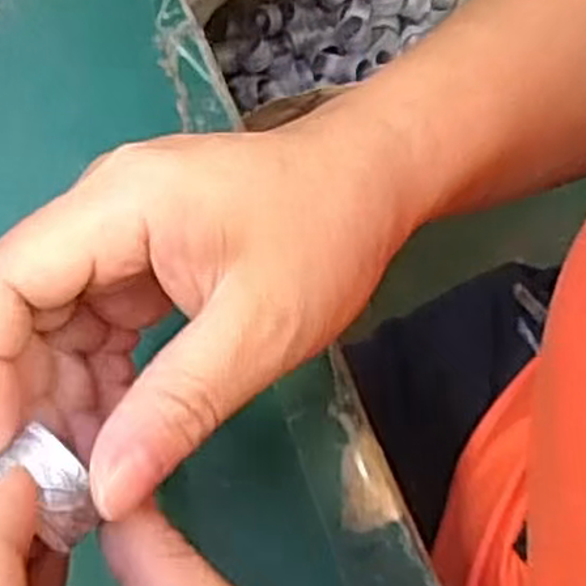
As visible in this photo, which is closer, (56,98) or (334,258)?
(334,258)

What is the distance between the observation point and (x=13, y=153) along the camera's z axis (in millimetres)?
332

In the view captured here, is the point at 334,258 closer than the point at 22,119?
Yes

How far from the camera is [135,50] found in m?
0.354

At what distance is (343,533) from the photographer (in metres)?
0.307

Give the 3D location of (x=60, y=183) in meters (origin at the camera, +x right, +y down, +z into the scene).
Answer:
(-0.085, -0.040, 0.330)

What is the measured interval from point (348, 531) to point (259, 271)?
0.121 m

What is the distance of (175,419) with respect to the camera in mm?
213

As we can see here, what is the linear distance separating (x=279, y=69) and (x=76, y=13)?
37.7 centimetres

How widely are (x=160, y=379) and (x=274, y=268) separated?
36 millimetres

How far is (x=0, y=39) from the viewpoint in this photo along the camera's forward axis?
1.144 feet

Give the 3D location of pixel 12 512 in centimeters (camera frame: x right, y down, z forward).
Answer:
(-5.6, 4.3, 18.8)

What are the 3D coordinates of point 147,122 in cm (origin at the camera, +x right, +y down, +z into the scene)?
(-5.5, -6.4, 34.2)

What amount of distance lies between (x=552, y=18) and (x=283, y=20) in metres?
0.485

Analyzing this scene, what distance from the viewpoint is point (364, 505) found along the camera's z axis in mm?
310

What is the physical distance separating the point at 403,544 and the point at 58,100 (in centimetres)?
19.5

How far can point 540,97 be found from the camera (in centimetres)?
27.6

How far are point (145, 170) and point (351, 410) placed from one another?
0.134m

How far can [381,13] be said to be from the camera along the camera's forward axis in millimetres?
732

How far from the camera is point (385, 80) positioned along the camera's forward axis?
27.0cm
